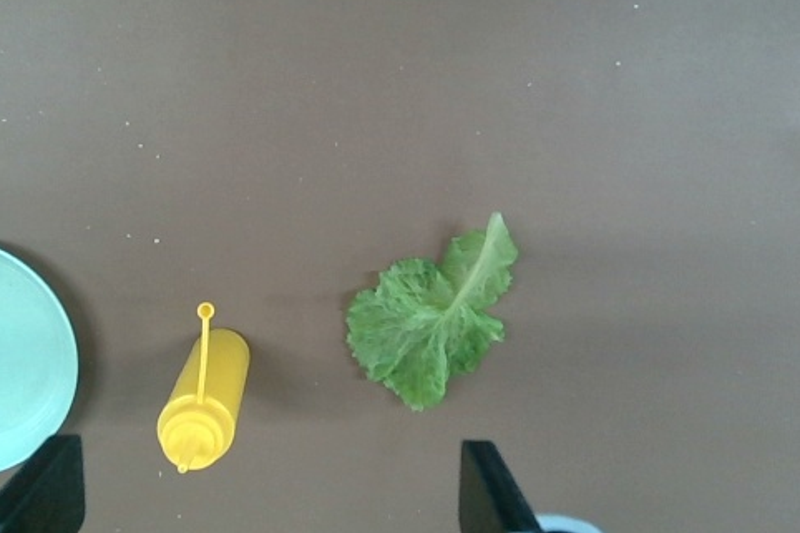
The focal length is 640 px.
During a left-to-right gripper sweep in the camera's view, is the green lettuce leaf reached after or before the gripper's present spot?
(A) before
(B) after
B

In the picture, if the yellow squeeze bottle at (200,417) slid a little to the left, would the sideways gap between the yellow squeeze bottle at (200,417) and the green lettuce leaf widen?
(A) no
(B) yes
B

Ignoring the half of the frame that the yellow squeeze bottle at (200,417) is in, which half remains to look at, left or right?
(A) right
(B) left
A

